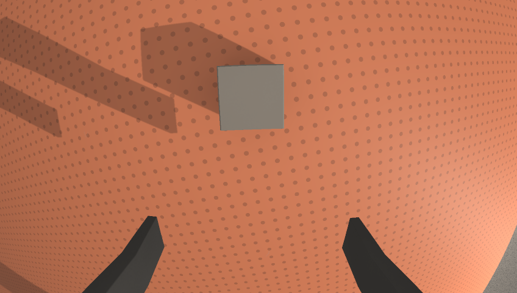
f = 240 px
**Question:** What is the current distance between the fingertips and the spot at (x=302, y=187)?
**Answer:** about 0.067 m

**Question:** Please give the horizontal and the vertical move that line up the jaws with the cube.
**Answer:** 0.000 m left; 0.060 m up

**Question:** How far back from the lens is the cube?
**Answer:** about 0.112 m

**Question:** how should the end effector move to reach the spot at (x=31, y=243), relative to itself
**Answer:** 0.269 m left; 0.096 m down; 0.050 m forward

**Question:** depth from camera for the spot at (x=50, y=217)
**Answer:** about 0.169 m

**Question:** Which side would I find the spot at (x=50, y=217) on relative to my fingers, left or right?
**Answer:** left

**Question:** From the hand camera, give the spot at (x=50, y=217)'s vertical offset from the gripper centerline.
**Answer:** 0.047 m down

